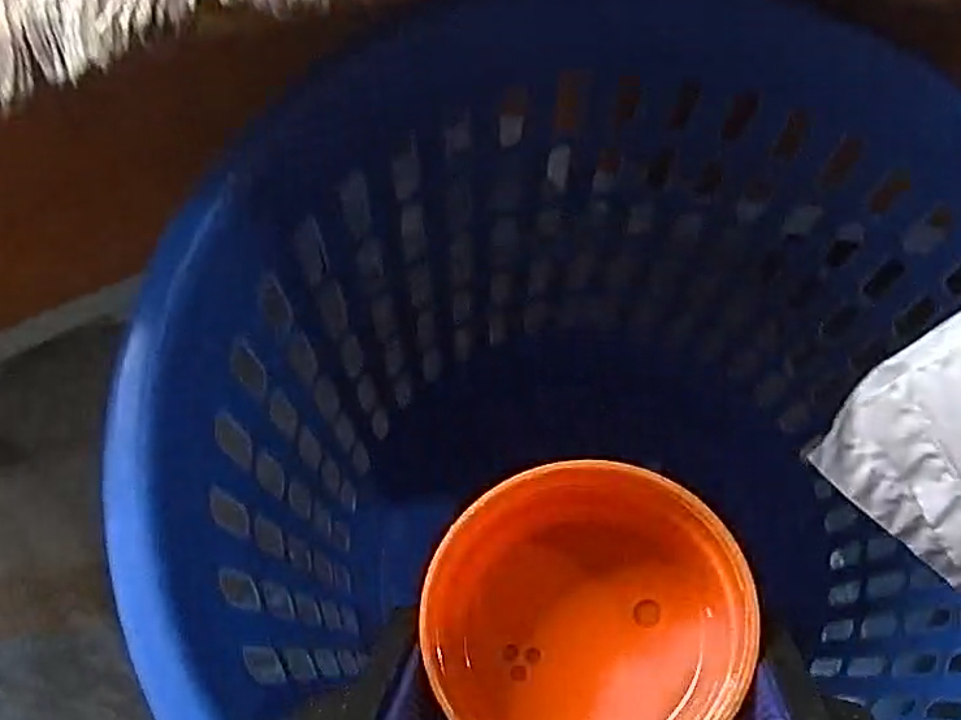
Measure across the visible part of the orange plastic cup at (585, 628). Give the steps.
Real size ≈ 4.6 cm
Edges: (444, 717), (733, 537)
Size in the image = √((733 - 444)² + (717 - 537)²) = 340 px
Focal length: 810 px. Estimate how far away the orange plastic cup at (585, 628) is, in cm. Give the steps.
Distance from the camera = focal length · real size / size in the image = 810 · 4.6 / 340 = 11.0 cm
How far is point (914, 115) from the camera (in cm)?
19.9
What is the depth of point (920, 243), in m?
0.23
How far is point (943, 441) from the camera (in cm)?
11.1
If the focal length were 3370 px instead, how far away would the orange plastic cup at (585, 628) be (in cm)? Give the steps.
Distance from the camera = focal length · real size / size in the image = 3370 · 4.6 / 340 = 45.6 cm
